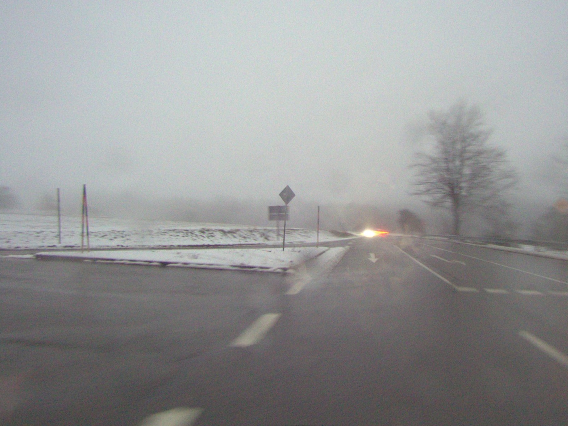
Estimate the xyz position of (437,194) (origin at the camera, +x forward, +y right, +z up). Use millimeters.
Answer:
(38672, 17339, 2052)

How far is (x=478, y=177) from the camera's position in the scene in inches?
1369

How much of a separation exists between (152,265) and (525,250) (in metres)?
18.9

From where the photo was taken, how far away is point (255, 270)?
406 inches

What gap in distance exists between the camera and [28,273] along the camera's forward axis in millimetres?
9010

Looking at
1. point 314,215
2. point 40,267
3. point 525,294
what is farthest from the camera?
point 314,215

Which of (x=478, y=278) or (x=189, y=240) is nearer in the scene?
(x=478, y=278)

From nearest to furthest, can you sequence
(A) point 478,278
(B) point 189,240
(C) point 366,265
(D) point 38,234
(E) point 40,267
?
(A) point 478,278 < (E) point 40,267 < (C) point 366,265 < (D) point 38,234 < (B) point 189,240

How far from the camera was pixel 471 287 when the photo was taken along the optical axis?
7.98m

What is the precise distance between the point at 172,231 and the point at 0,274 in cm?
1623

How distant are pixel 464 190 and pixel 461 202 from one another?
1574mm

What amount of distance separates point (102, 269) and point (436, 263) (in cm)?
1086

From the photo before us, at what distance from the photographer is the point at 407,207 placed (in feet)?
192

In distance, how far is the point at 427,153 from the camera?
3875 cm

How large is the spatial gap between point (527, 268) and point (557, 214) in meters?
8.66

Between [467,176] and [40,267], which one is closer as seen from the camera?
[40,267]

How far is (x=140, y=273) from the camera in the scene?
30.5 feet

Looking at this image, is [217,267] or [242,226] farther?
[242,226]

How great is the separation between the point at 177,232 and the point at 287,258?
15557 mm

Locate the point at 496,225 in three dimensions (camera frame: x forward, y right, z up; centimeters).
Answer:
(2337, 1471, -86)

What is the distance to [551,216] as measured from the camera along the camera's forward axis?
56.2 feet

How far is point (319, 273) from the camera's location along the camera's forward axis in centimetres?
992

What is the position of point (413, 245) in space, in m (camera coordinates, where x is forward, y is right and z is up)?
(58.14, 22.04, -5.37)
